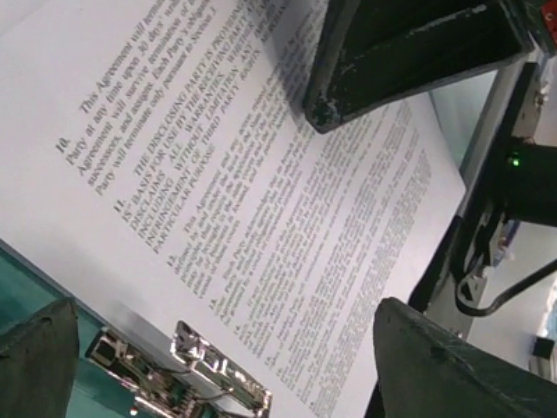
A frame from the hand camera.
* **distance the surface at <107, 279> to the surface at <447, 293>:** 33.8 centimetres
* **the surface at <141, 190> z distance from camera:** 17.3 centimetres
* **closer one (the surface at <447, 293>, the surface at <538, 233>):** the surface at <447, 293>
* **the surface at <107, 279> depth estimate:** 16.8 centimetres
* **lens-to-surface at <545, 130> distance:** 64.0 centimetres
